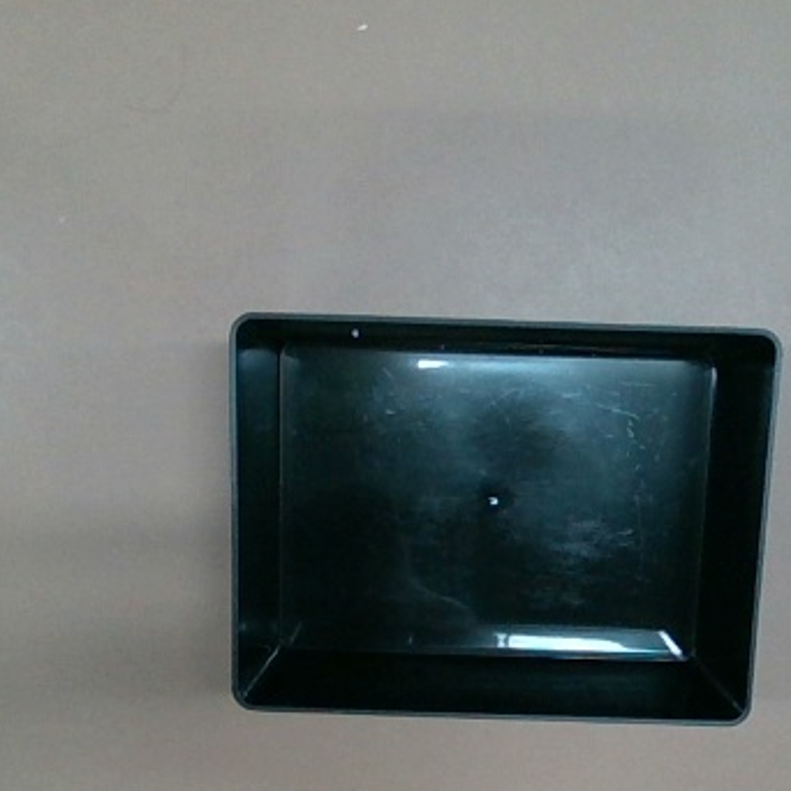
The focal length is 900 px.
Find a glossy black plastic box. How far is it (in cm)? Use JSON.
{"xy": [500, 519], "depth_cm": 63.2}
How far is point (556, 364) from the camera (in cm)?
61.4
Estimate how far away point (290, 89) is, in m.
0.593
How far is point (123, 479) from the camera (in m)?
0.636
